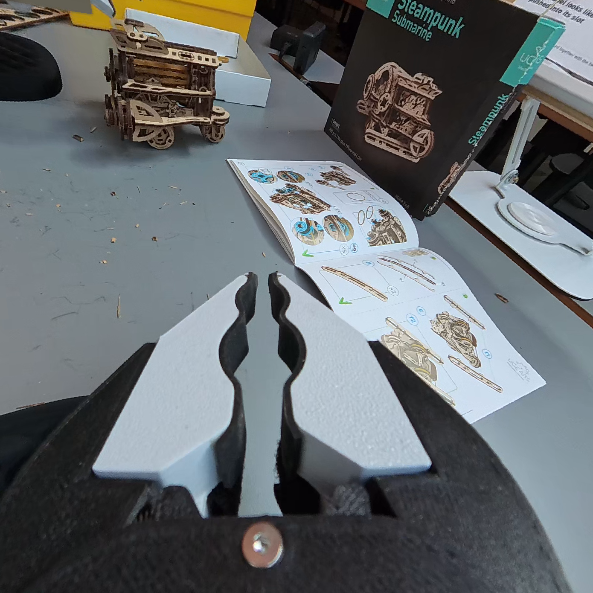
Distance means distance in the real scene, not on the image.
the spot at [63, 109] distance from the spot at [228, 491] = 0.376 m
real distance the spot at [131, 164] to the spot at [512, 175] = 0.473 m
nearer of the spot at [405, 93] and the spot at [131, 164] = the spot at [131, 164]
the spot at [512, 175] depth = 0.487 m
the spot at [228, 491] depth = 0.152 m
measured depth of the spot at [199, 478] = 0.067 m
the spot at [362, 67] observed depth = 0.398 m
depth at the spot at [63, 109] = 0.322 m
